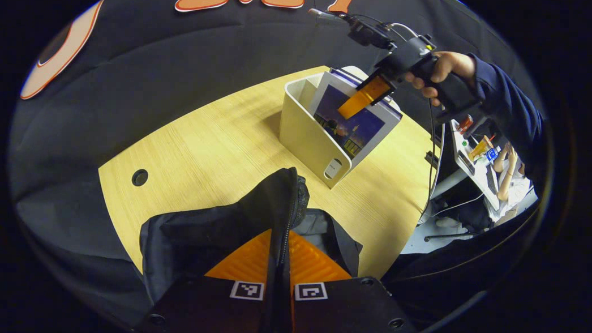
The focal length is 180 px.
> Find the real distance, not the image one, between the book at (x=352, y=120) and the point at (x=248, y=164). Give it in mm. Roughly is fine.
The distance is about 267 mm.
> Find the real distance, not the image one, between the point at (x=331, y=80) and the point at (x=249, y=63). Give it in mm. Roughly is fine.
The distance is about 355 mm.
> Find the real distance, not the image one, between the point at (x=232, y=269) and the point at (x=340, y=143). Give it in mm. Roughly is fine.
The distance is about 323 mm.
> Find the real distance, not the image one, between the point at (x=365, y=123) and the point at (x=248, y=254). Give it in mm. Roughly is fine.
The distance is about 286 mm.
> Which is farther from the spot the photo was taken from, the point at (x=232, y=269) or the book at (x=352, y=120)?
I'd go with the book at (x=352, y=120).
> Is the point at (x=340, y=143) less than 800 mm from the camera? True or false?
True
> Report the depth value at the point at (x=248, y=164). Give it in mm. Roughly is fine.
It's 429 mm away.
